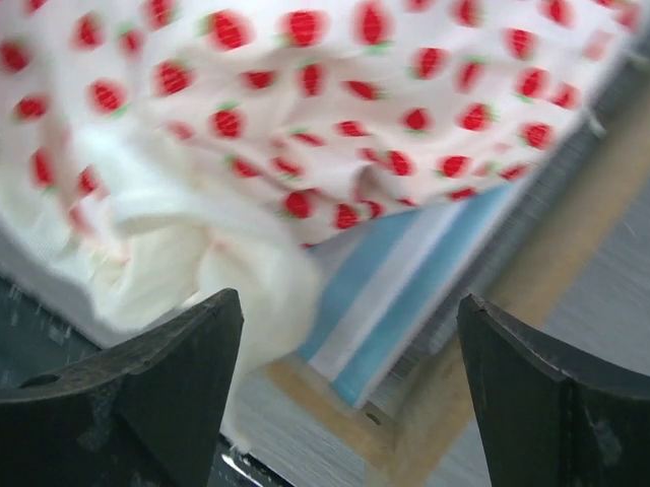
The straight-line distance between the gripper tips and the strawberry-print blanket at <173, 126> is 13.0 cm.
